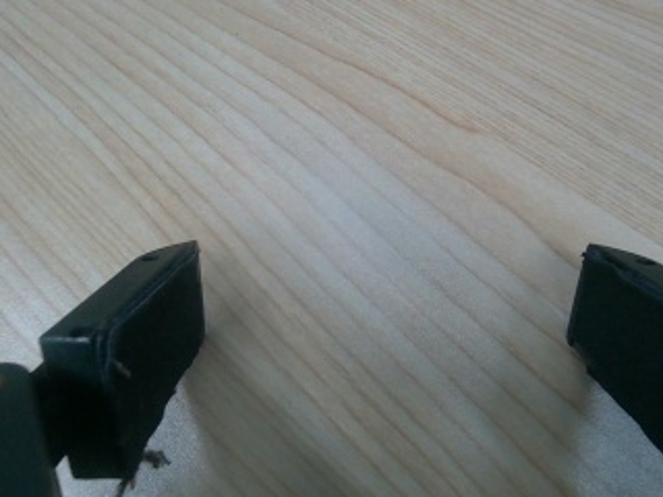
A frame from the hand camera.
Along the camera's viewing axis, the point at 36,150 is 0.129 metres out.
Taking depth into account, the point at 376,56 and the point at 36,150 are 0.104 metres apart.
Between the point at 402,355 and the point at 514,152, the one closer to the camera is the point at 402,355.
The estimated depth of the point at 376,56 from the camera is 0.142 metres.
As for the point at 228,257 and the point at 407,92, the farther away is the point at 407,92.
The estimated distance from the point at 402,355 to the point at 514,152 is 0.066 metres.
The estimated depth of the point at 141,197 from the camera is 0.121 metres.
